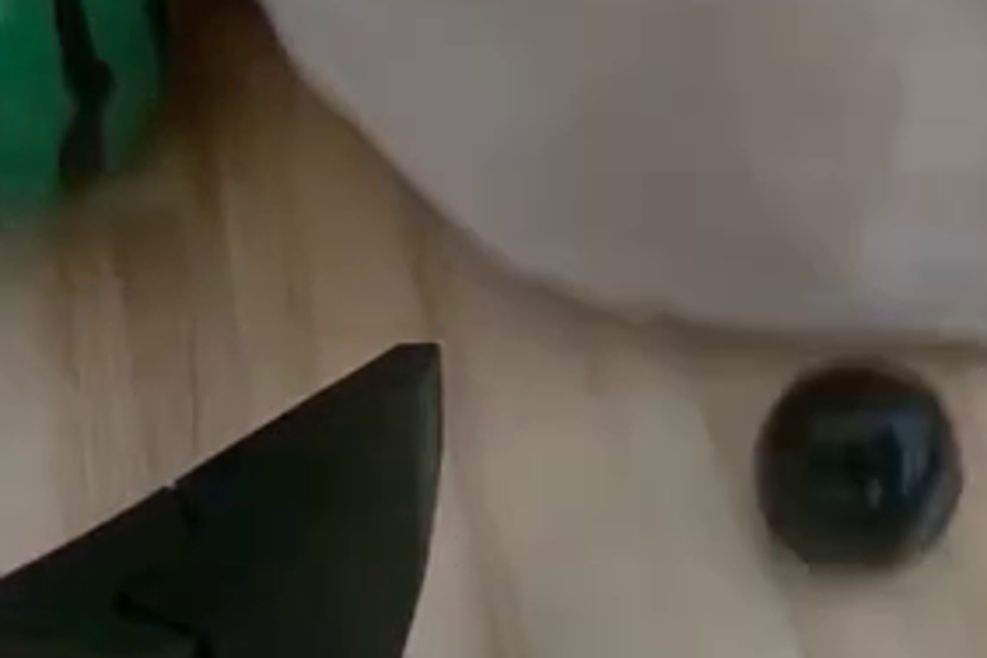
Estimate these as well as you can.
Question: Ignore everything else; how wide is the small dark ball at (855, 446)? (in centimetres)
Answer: 2.4 centimetres

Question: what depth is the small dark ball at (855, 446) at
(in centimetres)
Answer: 13.1 centimetres

